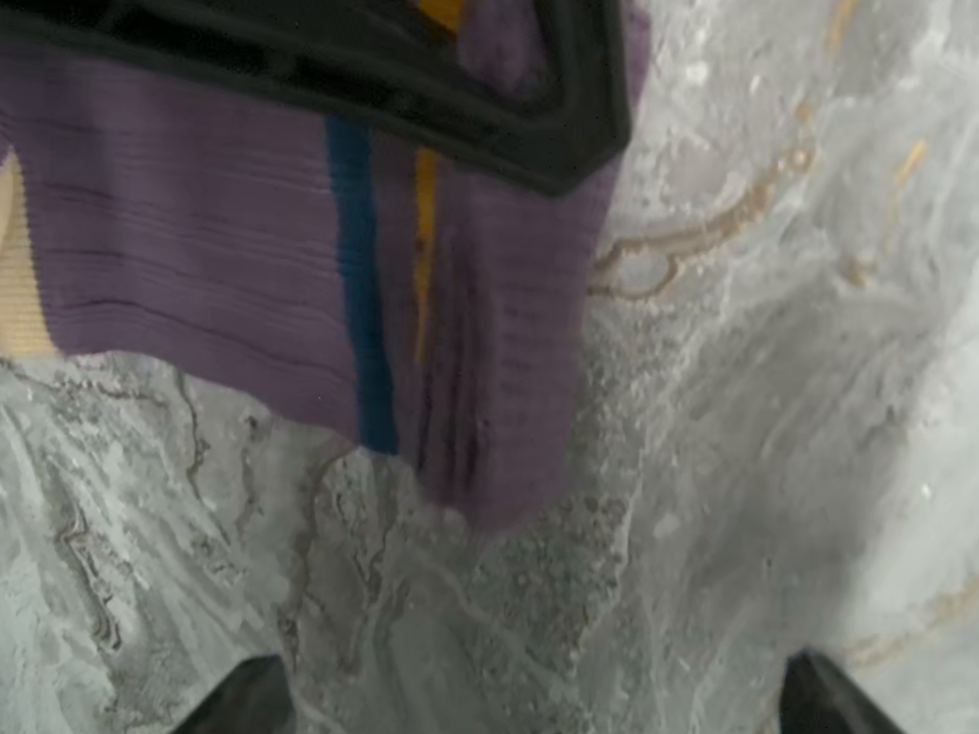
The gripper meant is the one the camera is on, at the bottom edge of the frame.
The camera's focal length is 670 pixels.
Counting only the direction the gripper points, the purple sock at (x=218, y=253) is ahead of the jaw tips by 0.071 m.
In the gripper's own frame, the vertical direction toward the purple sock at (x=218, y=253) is up.
